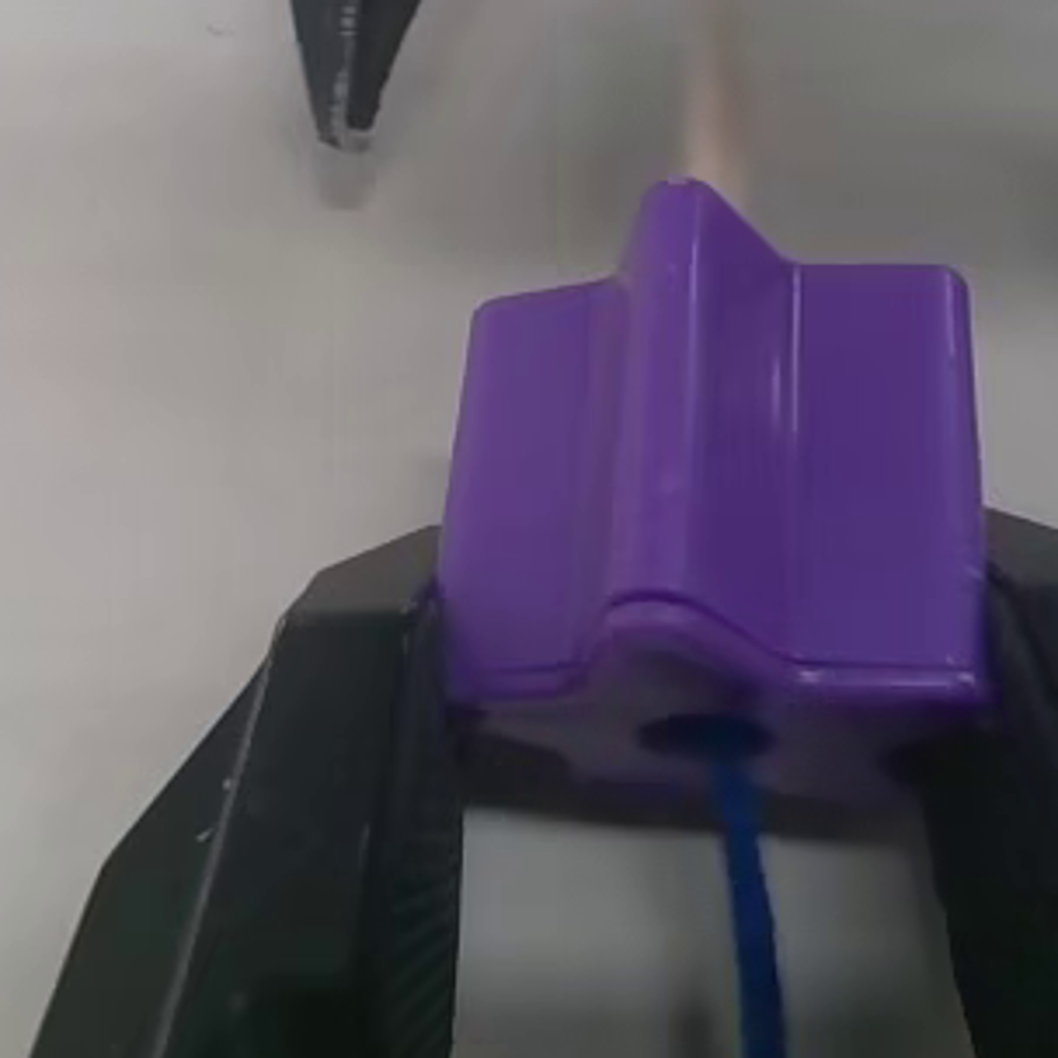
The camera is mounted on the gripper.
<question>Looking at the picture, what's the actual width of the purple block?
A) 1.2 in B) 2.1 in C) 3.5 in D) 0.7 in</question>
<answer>A) 1.2 in</answer>
